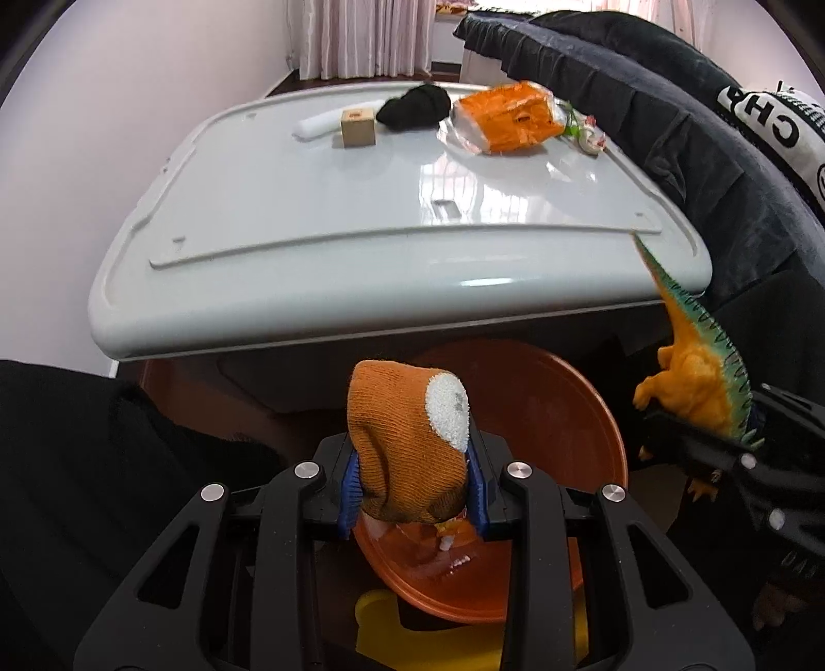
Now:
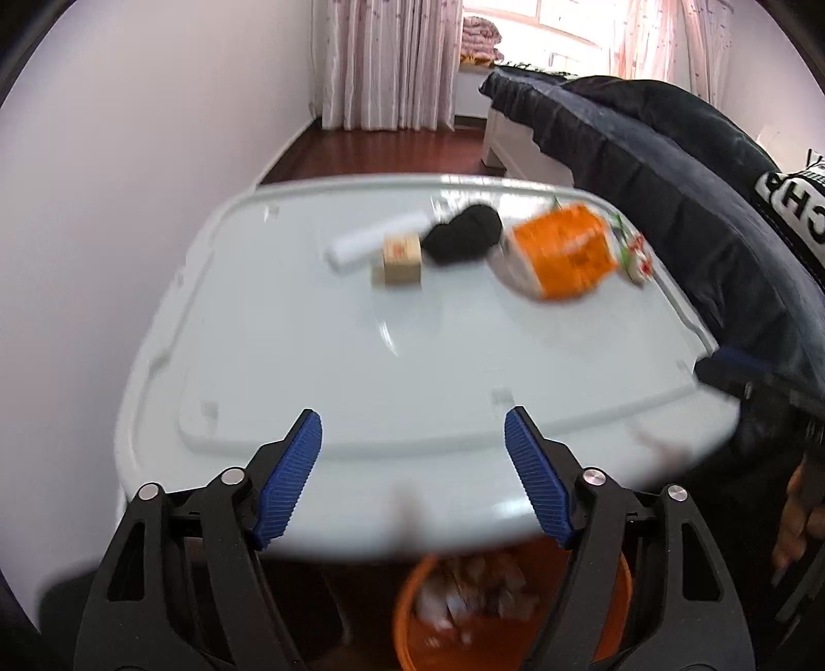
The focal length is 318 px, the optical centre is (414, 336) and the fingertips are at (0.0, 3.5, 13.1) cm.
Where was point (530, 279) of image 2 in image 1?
[476, 134]
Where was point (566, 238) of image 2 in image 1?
[509, 103]
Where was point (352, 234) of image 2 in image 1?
[317, 115]
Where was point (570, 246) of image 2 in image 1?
[512, 108]
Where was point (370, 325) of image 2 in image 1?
[328, 169]
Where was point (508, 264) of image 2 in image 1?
[456, 128]
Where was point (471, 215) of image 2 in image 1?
[421, 91]
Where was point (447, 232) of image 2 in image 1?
[399, 104]
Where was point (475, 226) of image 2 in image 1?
[425, 99]
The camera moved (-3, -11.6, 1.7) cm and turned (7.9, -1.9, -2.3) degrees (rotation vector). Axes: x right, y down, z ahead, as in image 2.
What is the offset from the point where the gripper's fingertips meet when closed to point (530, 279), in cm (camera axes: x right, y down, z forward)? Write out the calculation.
In image 1: (476, 134)
Lens distortion: too large to triangulate
Depth ~ 29.5 cm
Right of the camera ~ 11.4 cm
Down from the camera ~ -5.6 cm
From the fingertips = (right, down, depth) - fingertips = (11.4, -5.6, 29.5) - (0.0, 3.5, 13.1) = (11.4, -9.1, 16.4) cm
Would the fingertips close on that exact spot? no
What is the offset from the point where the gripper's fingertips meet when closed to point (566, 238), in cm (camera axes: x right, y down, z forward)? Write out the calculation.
In image 1: (509, 103)
Lens distortion: too large to triangulate
Depth ~ 28.1 cm
Right of the camera ~ 15.2 cm
Down from the camera ~ -9.7 cm
From the fingertips = (right, down, depth) - fingertips = (15.2, -9.7, 28.1) - (0.0, 3.5, 13.1) = (15.2, -13.2, 15.0) cm
Would the fingertips close on that exact spot? no
